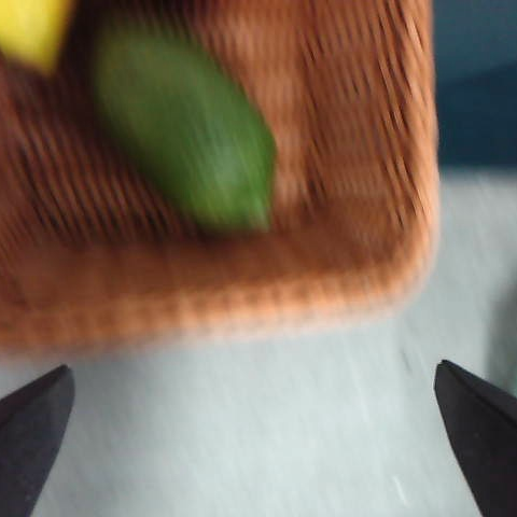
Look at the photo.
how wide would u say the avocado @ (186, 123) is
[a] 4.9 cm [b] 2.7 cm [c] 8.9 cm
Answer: a
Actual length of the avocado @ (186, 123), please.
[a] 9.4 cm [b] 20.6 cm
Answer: a
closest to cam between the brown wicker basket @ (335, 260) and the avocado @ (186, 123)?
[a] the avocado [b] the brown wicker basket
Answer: a
